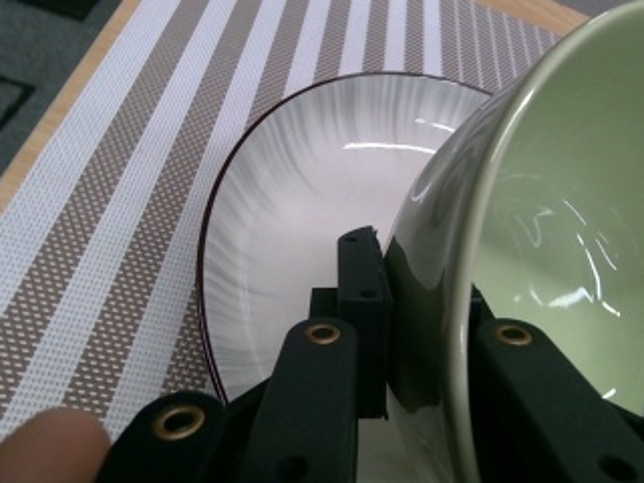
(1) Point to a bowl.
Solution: (x=630, y=232)
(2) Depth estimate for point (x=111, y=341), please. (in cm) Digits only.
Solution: 12.9
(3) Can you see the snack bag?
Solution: No
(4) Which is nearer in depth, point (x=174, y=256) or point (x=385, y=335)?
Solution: point (x=385, y=335)
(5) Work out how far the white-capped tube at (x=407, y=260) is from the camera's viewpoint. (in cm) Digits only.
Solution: No white-capped tube in view
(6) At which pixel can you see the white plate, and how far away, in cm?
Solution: (x=308, y=202), 15.8 centimetres
